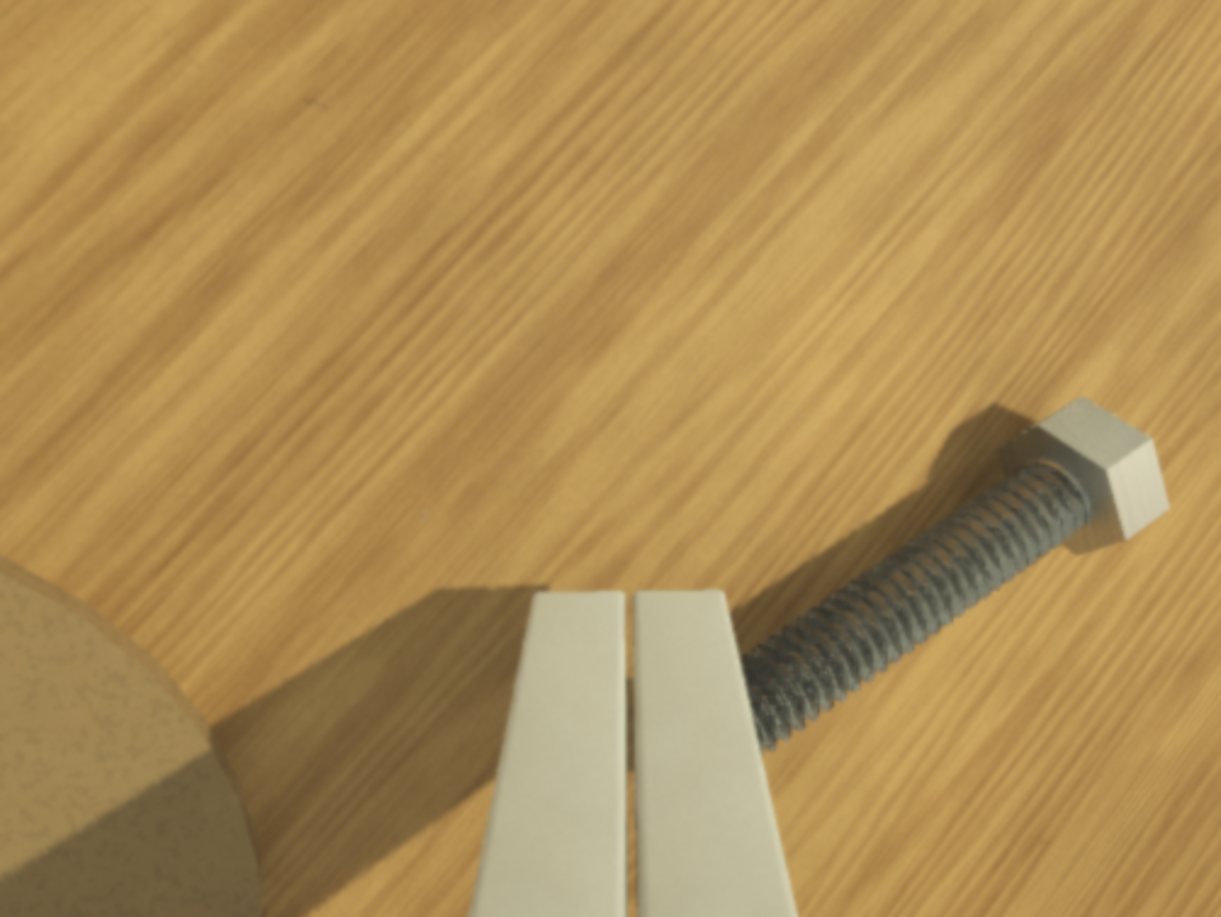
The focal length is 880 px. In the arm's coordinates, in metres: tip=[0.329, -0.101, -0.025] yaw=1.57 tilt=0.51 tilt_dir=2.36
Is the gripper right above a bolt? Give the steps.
Bolt: at (961, 563)
Where the gripper would land: (591, 621)
Offset right in the picture ~ 0.045 m
Offset up in the picture ~ 0.006 m
Picture right, in the arm's axes = (cos(yaw), sin(yaw)) = (cos(1.57), sin(1.57)) = (0.001, 1.000)
Picture up, in the arm's axes = (-sin(yaw), cos(yaw)) = (-1.000, 0.001)
Move = offset right * picture right + offset up * picture up = 0.045 * (0.001, 1.000) + 0.006 * (-1.000, 0.001) = (-0.006, 0.045) m
Goal = tip + move = (0.329, -0.101) + (-0.006, 0.045) = (0.323, -0.056) m
Distance to move = sqrt((-0.006)**2 + 0.045**2) = 0.045 m
Lined up (within 0.02 m)? 0.045 >= 0.02, so no
